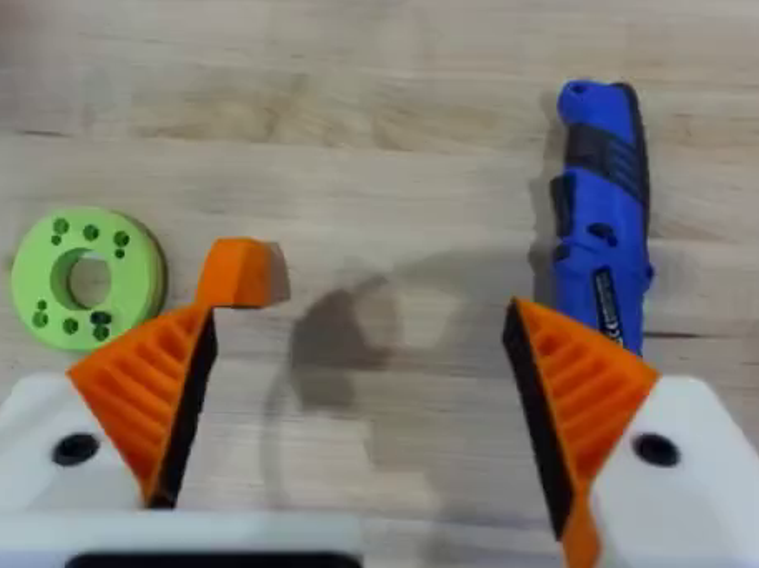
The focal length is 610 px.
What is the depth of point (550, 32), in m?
0.38
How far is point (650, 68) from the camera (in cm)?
37.6
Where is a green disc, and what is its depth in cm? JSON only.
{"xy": [80, 231], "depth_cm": 36.6}
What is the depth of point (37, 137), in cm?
39.2
